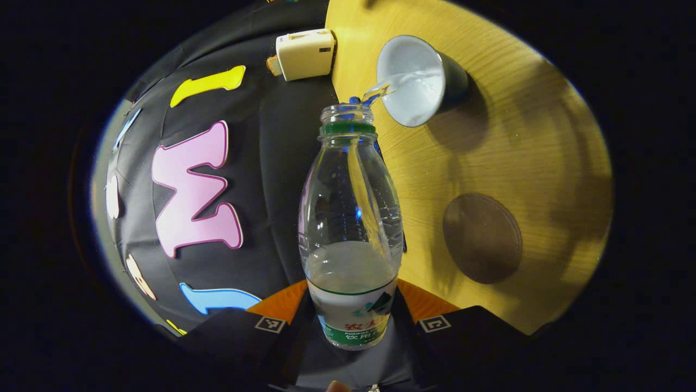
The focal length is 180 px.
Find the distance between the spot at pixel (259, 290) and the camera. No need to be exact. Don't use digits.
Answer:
thirty-three centimetres
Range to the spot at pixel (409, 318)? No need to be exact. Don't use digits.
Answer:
seven centimetres
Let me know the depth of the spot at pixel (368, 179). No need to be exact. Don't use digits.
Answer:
eight centimetres
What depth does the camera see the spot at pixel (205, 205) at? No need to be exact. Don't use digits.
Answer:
thirty-two centimetres
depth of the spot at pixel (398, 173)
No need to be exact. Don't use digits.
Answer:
twenty-nine centimetres
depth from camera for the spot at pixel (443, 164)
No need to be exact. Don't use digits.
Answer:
eighteen centimetres
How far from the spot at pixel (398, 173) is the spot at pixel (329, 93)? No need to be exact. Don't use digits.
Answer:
thirty-nine centimetres
